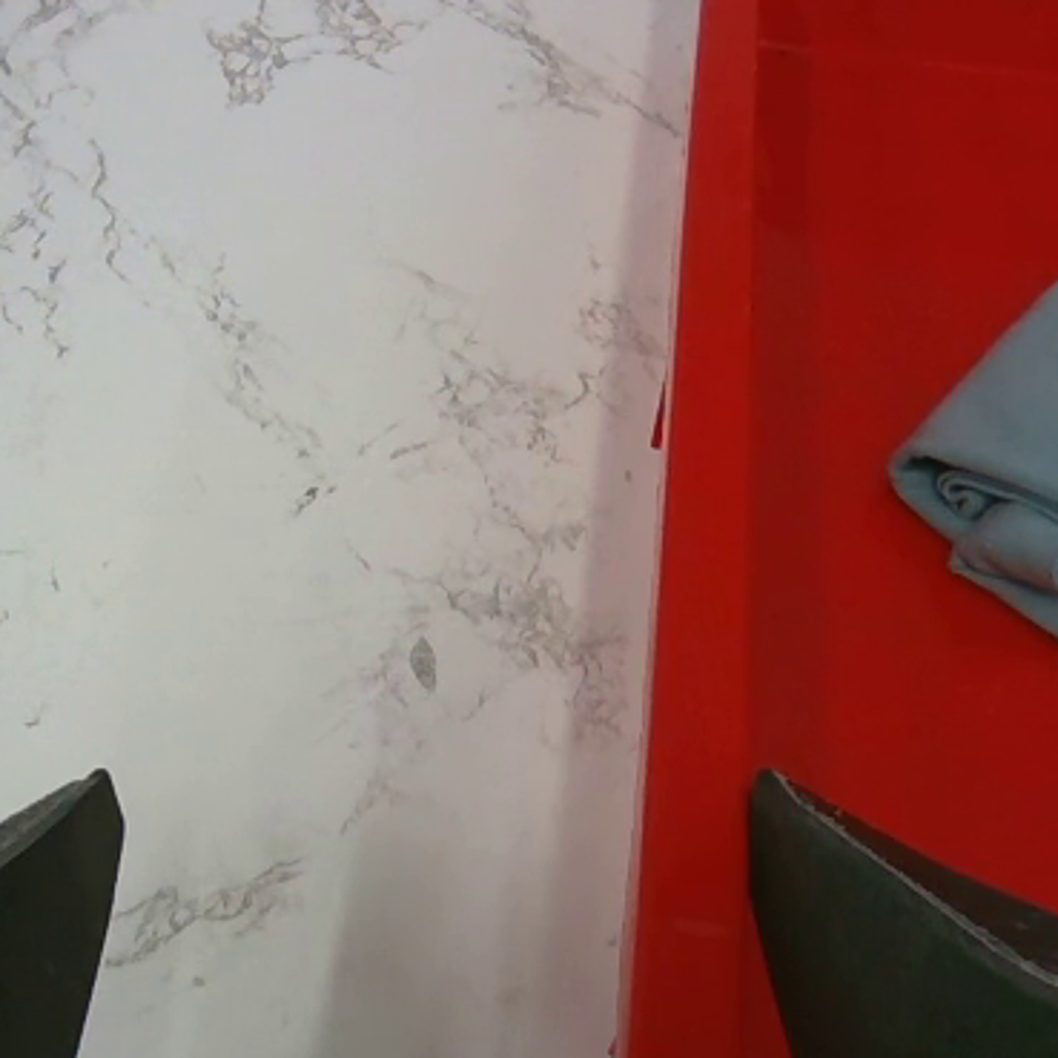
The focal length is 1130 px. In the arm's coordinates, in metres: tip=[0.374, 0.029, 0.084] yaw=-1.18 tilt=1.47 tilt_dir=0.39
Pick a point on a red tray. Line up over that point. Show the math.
Red tray: at (921, 139)
Where the gripper would land: (418, 993)
Offset right in the picture ≈ 0.158 m
Offset up in the picture ≈ 0.268 m
Picture right, in the arm's axes = (cos(yaw), sin(yaw)) = (cos(-1.18), sin(-1.18)) = (0.381, -0.925)
Picture up, in the arm's axes = (-sin(yaw), cos(yaw)) = (0.925, 0.381)
Move = offset right × picture right + offset up × picture up = 0.158 × (0.381, -0.925) + 0.268 × (0.925, 0.381) = (0.308, -0.044) m
New position = tip + move = (0.374, 0.029) + (0.308, -0.044) = (0.682, -0.015) m
Length of the move = √(0.308² + (-0.044)²) = 0.311 m
Already lined up (within 0.02 m)? 0.311 ≥ 0.02, so no
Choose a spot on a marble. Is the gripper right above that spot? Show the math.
Marble: at (67, 368)
Where the gripper would land: (418, 993)
Offset right in the picture ≈ -0.094 m
Offset up in the picture ≈ 0.164 m
Picture right, in the arm's axes = (cos(yaw), sin(yaw)) = (cos(-1.18), sin(-1.18)) = (0.381, -0.925)
Picture up, in the arm's axes = (-sin(yaw), cos(yaw)) = (0.925, 0.381)
Move = offset right × picture right + offset up × picture up = -0.094 × (0.381, -0.925) + 0.164 × (0.925, 0.381) = (0.116, 0.149) m
New position = tip + move = (0.374, 0.029) + (0.116, 0.149) = (0.490, 0.178) m
Length of the move = √(0.116² + 0.149²) = 0.189 m
Lined up (within 0.02 m)? 0.189 ≥ 0.02, so no
